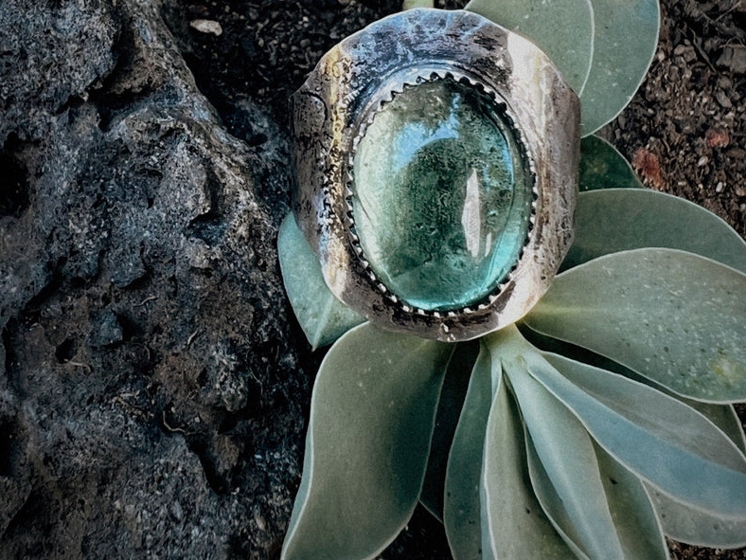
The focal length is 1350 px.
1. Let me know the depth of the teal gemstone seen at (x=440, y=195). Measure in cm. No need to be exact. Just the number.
12
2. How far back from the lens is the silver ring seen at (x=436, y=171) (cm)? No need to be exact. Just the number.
12
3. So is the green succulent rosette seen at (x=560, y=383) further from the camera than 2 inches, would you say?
yes
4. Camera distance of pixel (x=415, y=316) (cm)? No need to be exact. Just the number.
12
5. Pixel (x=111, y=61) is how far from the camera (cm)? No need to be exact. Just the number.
13
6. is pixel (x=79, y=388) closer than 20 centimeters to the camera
yes
